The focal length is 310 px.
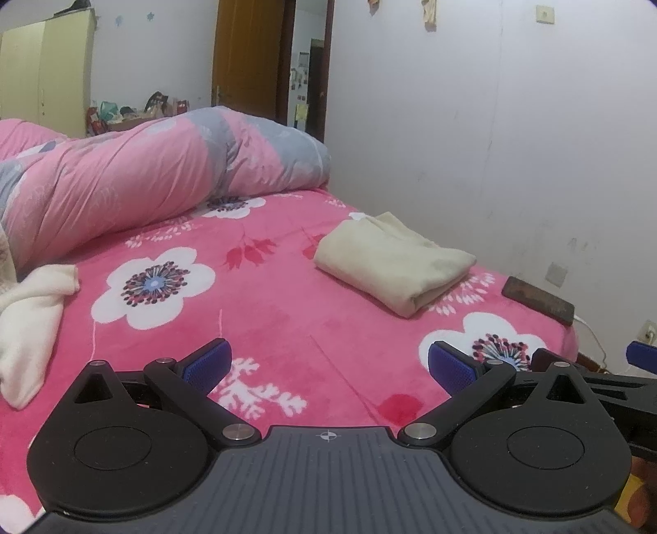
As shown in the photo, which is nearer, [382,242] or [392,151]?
[382,242]

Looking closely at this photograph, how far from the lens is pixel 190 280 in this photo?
509 millimetres

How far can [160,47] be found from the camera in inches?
62.44

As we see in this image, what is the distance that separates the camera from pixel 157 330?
0.390 m

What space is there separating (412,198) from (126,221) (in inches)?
52.13

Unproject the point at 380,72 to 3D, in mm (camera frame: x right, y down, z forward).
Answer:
(265, -1115, 1448)

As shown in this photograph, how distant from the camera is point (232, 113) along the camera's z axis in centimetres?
85.1

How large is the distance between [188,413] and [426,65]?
1.627m

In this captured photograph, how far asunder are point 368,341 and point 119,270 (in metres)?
0.488

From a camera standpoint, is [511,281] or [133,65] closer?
[511,281]

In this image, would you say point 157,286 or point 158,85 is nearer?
point 157,286

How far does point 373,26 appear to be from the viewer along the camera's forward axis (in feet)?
4.439

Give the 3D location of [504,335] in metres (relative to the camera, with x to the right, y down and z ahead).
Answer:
(0.267, 0.095, 0.424)

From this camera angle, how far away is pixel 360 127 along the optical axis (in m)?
1.696

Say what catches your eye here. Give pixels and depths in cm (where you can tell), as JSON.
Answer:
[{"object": "white garment", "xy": [30, 316]}, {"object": "pink flowered bedspread", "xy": [262, 312], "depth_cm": 45.1}, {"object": "folded cream garment", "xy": [392, 258], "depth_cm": 50.6}, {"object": "yellow wardrobe", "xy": [45, 70]}, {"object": "dark phone", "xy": [537, 300], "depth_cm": 49.2}, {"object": "open door", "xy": [251, 61], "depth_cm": 191.5}]

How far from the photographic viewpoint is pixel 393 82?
1402 millimetres

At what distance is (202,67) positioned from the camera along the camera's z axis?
1861mm

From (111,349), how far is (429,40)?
1.665 m
